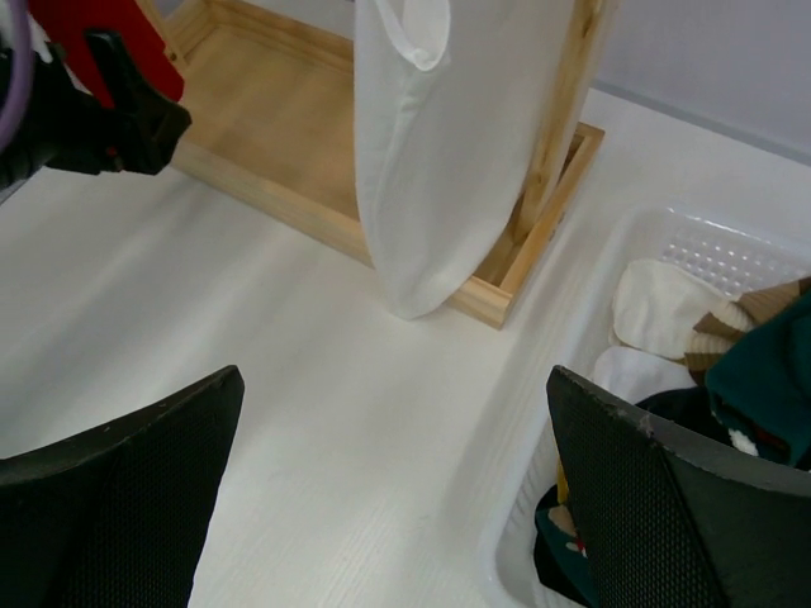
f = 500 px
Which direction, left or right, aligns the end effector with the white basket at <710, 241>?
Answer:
right
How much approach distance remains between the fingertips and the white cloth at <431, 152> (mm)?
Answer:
198
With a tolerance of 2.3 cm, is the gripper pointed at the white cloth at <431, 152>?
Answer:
no
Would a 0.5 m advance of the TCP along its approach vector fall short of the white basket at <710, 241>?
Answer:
no
